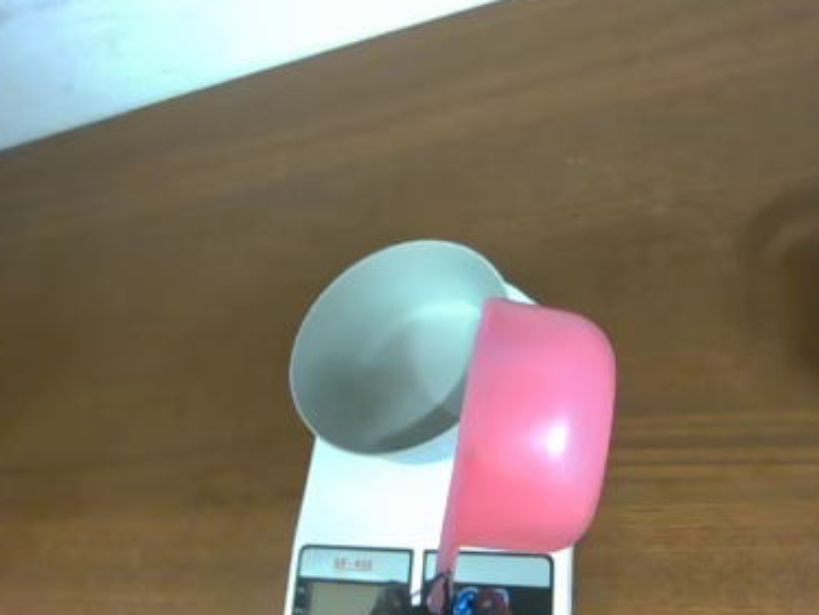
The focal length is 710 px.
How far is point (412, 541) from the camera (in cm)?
37.1
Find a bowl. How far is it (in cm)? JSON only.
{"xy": [384, 349], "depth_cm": 40.9}
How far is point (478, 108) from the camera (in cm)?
54.1
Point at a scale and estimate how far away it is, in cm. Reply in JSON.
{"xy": [333, 596], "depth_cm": 37.6}
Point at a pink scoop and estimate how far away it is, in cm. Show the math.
Position in the image: (539, 430)
Edges: (516, 550), (554, 308)
Size in pixels = √((554 − 516)² + (550 − 308)²) = 245 px
True size ≈ 3.9 cm
Depth = focal length × true size ÷ size in pixels = 710 × 3.9 ÷ 245 = 11.3 cm
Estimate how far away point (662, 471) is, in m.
0.363
